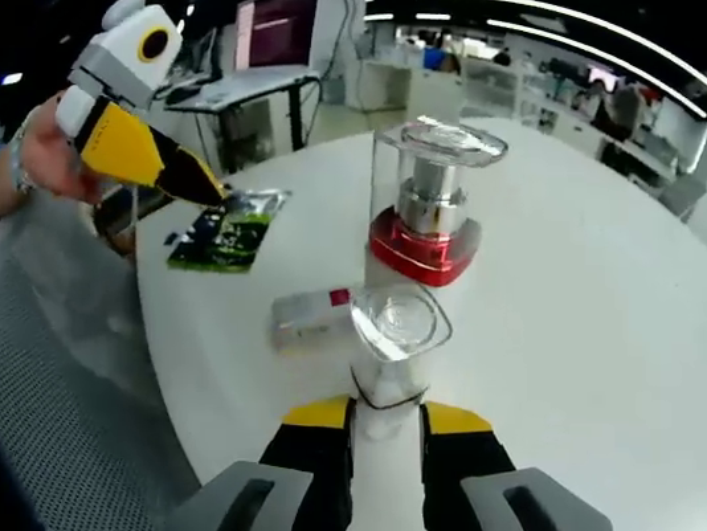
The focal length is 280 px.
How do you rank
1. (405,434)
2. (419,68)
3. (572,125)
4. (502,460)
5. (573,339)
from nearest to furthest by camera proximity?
(502,460) < (405,434) < (573,339) < (572,125) < (419,68)

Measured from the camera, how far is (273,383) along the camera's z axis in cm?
18.8

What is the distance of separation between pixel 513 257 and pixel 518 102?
5.669 feet

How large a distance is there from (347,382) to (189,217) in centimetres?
31.7

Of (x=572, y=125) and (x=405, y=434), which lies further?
(x=572, y=125)

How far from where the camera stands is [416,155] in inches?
2.87

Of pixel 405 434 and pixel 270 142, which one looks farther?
pixel 270 142

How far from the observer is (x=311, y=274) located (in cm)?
26.4

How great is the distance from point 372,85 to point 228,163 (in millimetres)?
2578

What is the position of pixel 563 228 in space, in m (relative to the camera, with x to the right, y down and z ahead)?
(0.305, -0.058, 0.326)

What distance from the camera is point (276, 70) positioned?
1.749 feet

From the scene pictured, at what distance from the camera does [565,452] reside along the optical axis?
5.04 inches

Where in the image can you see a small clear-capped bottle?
(395, 338)

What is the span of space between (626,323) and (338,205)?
1.273 ft

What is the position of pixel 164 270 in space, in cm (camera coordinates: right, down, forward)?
(-22.1, 0.4, 27.3)

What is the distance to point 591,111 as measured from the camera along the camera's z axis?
1.846 metres

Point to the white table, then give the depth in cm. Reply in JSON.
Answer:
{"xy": [588, 338], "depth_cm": 19.7}

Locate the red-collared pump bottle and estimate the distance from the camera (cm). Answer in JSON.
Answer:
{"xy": [428, 213], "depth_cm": 8.6}

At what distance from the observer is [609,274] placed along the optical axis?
258mm

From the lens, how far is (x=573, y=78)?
9.177ft
